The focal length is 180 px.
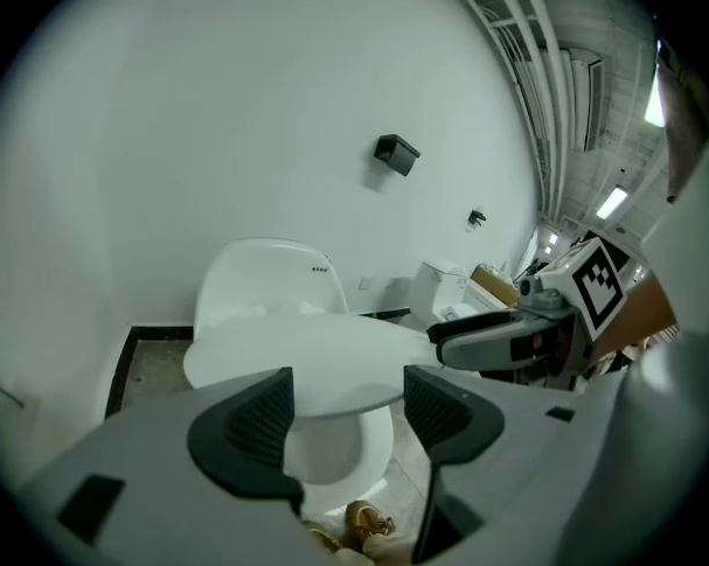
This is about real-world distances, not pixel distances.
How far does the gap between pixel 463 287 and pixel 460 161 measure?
86.3cm

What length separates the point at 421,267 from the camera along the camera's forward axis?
1034 millimetres

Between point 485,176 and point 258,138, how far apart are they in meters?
1.634

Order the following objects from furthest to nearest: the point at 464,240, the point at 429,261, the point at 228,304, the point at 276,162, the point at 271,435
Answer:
the point at 464,240 > the point at 429,261 > the point at 276,162 > the point at 228,304 > the point at 271,435

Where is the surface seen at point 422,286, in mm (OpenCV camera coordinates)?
(409, 21, 1027)

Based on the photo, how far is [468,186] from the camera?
1108 millimetres

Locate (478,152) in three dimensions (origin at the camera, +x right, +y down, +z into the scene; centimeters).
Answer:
(91.0, -96.2, 96.5)

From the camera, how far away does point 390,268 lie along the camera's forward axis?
1141 mm

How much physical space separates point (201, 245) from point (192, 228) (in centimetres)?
7.5

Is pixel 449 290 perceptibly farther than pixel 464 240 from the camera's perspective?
No

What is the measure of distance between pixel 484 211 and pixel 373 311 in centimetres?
143.1

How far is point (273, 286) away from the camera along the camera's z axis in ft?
1.480

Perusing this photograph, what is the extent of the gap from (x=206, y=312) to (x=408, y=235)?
1.054 m

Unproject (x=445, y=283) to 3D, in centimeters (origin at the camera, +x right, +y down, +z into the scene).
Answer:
(53.5, -0.1, 97.1)

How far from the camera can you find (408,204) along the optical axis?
3.036 ft

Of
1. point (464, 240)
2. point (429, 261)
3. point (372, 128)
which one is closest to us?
point (372, 128)

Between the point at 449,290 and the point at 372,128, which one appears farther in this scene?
the point at 449,290

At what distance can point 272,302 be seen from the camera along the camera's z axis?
0.462m

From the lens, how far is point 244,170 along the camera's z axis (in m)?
0.483

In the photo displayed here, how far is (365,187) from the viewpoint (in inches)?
29.28

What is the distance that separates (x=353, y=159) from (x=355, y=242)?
389 mm

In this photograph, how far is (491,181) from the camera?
48.38 inches
